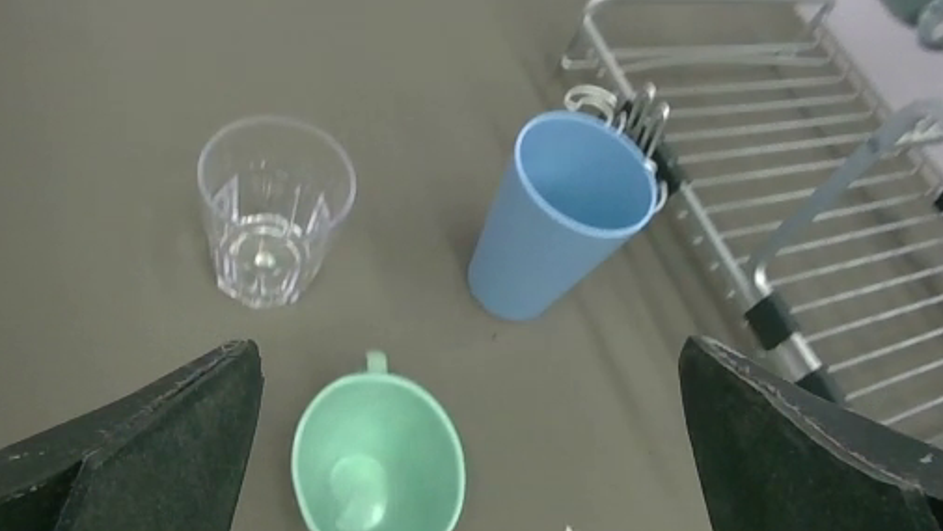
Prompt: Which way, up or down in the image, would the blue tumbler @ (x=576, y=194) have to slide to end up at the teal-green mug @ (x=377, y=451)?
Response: down

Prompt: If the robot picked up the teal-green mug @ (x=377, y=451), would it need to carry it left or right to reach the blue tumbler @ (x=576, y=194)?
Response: right

